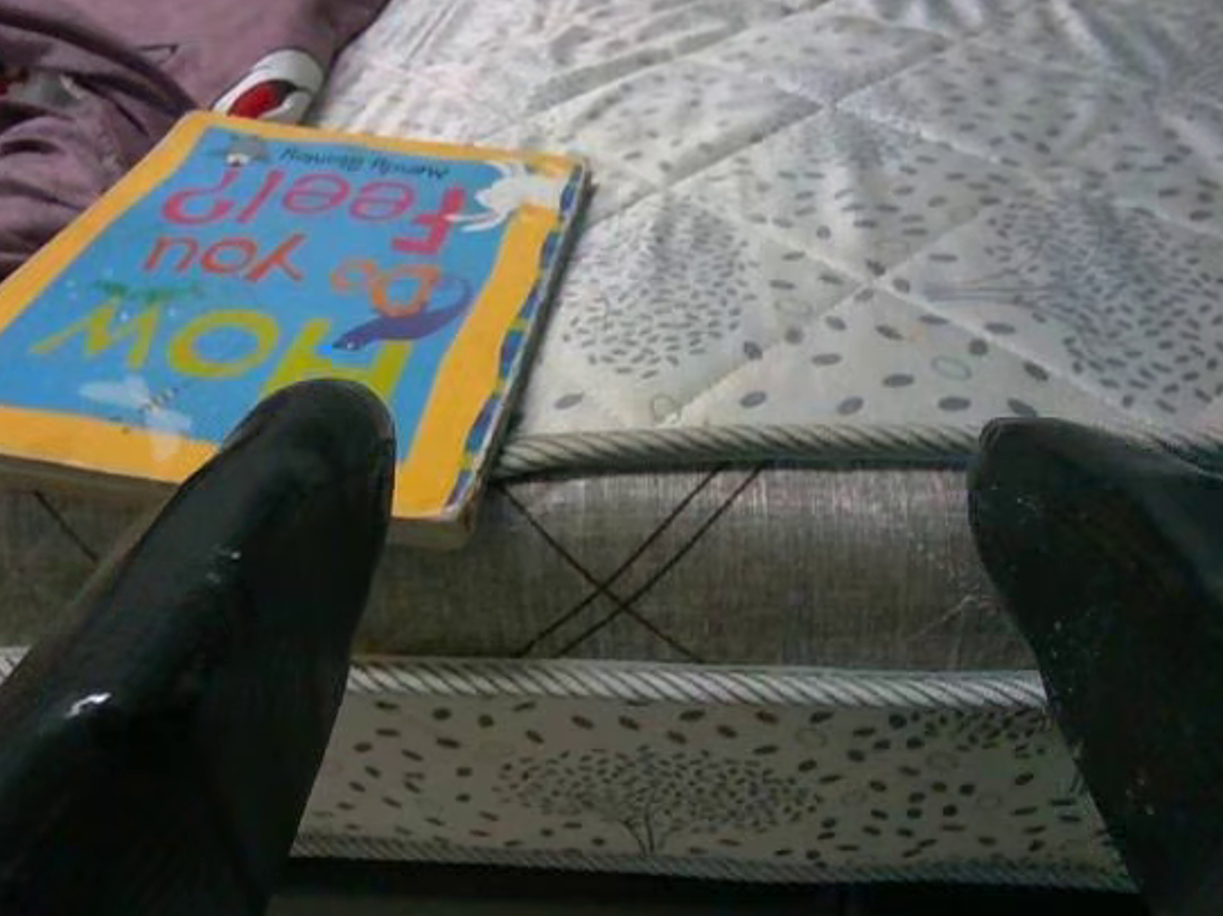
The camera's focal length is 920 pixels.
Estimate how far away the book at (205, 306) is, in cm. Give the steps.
True size ~ 16.4 cm
Edge pixels: (10, 278), (526, 354)
Size in pixels = sqrt((526 - 10)**2 + (354 - 278)**2) = 522 px
Distance from the camera = focal length * true size / size in pixels = 920 * 16.4 / 522 = 28.9 cm
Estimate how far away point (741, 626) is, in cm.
25.0
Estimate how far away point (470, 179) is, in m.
0.344
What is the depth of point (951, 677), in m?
0.250
